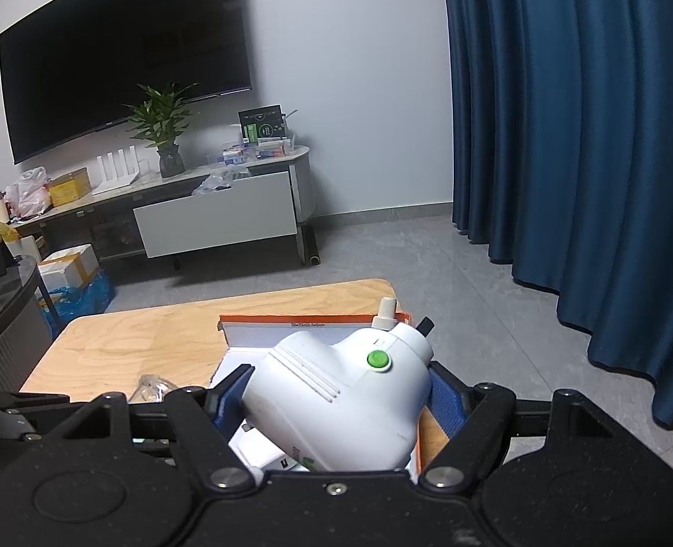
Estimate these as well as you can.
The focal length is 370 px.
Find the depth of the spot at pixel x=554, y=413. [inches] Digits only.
2.8

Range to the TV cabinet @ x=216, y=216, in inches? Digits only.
49.6

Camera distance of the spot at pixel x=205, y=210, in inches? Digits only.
48.9

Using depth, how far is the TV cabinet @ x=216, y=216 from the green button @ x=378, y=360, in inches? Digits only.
49.3

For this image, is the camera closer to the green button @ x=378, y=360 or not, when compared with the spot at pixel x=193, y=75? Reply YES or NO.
YES

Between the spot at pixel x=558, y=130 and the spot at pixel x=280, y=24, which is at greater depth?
spot at pixel x=280, y=24

